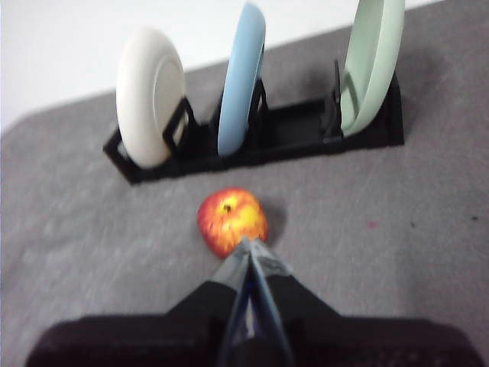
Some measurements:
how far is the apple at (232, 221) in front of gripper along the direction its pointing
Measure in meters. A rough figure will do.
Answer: The apple at (232, 221): 0.18 m.
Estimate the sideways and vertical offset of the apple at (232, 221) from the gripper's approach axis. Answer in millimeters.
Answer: It's 17 mm left and 82 mm down in the gripper's frame.
